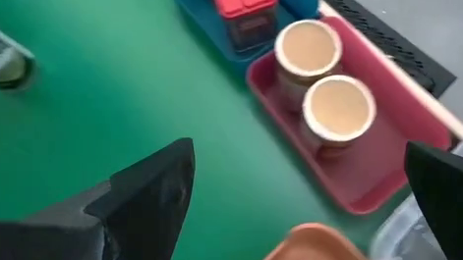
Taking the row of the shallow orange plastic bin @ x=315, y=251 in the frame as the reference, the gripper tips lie above it.
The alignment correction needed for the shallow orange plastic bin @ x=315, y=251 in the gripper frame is 33 mm right and 206 mm down.
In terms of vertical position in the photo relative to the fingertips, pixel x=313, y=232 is further down.
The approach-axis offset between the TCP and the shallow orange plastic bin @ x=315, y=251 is 154 mm.
